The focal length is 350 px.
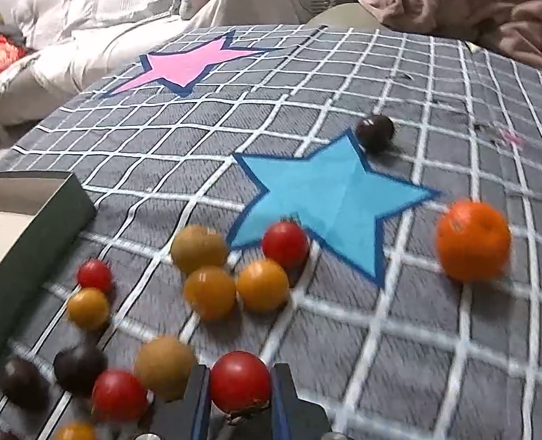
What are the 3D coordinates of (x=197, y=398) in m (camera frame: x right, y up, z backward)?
(-0.021, -0.051, -0.090)

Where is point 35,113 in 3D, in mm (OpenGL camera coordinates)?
(-1280, 673, -1584)

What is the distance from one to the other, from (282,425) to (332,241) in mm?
107

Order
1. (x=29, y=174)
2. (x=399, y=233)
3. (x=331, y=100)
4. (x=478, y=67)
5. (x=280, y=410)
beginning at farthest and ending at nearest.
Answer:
(x=478, y=67), (x=331, y=100), (x=29, y=174), (x=399, y=233), (x=280, y=410)

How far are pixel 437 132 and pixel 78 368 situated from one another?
0.270 m

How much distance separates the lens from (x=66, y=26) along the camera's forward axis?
5.604ft

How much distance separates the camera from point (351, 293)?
152mm

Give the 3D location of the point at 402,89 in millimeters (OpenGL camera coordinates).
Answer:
(122, 126, -295)

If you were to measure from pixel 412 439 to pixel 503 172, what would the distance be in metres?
0.188

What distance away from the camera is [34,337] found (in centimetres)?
15.4

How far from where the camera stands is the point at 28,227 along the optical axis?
16.9 cm

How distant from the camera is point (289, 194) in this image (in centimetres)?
20.4

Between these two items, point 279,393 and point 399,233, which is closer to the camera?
point 279,393

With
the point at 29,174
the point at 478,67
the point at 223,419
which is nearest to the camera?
the point at 223,419

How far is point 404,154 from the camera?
22.3 centimetres

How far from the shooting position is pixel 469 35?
2.137 feet

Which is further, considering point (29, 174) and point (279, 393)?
point (29, 174)

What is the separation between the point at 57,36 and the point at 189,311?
2472 mm

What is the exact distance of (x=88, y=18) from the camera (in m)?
1.607

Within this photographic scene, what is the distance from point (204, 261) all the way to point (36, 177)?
171 millimetres

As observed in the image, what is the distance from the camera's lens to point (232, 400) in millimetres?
102

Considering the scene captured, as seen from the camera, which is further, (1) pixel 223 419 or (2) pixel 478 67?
(2) pixel 478 67

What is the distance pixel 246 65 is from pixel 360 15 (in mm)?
515
